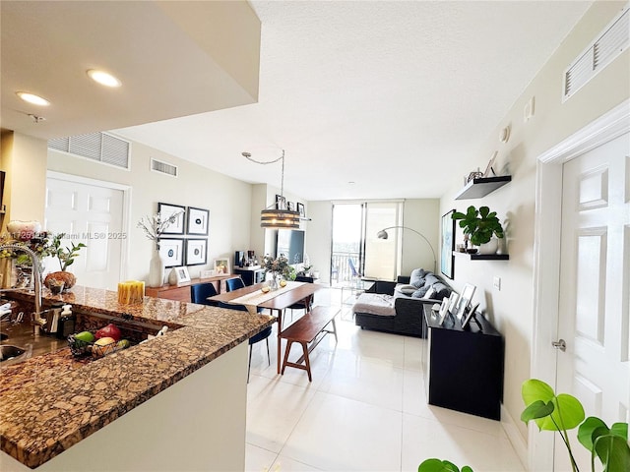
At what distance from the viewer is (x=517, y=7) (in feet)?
4.20

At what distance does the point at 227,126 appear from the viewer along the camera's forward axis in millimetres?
2785

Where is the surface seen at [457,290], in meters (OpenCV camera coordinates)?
(2.23, 0.86, 4.02)

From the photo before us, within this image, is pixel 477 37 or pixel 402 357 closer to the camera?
pixel 477 37

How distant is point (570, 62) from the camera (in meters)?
1.40

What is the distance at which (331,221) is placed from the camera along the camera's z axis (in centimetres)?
763

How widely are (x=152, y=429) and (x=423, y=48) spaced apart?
2.26 m

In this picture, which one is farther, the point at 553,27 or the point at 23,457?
the point at 553,27

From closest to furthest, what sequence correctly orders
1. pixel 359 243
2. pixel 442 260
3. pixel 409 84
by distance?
1. pixel 409 84
2. pixel 442 260
3. pixel 359 243

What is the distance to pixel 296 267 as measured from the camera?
6699mm

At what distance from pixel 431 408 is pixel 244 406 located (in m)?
1.86

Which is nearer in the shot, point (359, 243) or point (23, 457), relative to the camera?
point (23, 457)

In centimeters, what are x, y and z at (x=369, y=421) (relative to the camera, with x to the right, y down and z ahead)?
(45, 154, 213)

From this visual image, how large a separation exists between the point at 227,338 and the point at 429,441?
186 cm

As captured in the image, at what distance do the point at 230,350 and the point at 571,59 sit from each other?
2343 millimetres

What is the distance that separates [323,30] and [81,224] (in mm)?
3279

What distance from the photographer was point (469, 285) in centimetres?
282

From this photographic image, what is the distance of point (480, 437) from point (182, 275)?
4.00 m

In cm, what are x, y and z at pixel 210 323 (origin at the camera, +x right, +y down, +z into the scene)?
(-54, 44, 131)

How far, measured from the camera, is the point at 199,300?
3.24m

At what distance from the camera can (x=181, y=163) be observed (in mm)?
4082

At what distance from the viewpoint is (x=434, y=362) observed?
232 cm

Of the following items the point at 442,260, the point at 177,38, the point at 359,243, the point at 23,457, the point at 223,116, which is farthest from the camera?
the point at 359,243
